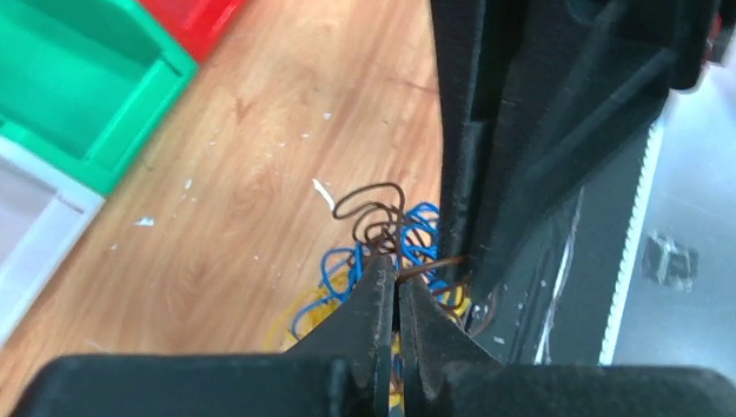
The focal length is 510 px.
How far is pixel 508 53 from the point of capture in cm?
11.5

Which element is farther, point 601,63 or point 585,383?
point 601,63

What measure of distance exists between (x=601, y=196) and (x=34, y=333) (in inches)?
18.41

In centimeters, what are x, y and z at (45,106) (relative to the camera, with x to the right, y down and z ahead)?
(-24.6, -7.8, 40.1)

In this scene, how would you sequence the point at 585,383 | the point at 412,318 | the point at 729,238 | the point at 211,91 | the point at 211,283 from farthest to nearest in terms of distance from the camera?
the point at 729,238
the point at 211,91
the point at 211,283
the point at 412,318
the point at 585,383

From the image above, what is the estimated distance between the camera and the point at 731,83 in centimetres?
52.3

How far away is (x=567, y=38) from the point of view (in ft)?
0.32

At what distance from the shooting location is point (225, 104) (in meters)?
0.43

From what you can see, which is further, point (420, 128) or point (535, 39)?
point (420, 128)

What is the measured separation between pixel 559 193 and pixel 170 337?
323mm

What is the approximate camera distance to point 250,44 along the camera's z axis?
445 mm

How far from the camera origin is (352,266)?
40.1 centimetres

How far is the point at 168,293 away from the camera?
383 millimetres

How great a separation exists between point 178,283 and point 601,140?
1.085ft

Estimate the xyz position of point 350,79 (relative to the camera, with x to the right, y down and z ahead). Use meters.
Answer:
(-0.015, -0.114, 0.451)

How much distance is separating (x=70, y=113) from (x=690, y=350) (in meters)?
0.56

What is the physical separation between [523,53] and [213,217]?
33.7 cm

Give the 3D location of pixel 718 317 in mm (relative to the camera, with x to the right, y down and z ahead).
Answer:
(324, 101, 447)

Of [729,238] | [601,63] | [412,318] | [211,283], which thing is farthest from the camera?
[729,238]

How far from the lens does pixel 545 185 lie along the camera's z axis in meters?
0.13

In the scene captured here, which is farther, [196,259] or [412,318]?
[196,259]

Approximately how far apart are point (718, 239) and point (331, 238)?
373 mm

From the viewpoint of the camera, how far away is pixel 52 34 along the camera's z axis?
417 mm
